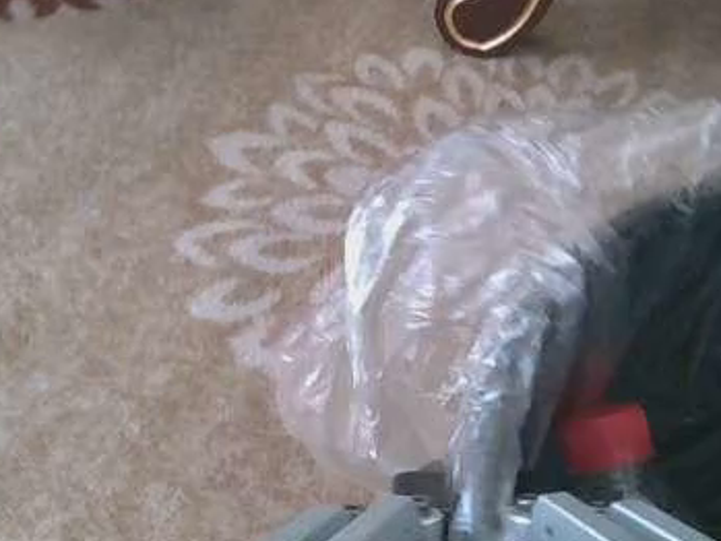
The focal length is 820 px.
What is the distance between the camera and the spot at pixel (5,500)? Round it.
17 in.
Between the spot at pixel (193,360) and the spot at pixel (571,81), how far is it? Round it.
16 in.
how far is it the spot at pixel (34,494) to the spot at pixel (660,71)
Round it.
23 in.
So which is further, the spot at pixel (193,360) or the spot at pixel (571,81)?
The spot at pixel (571,81).
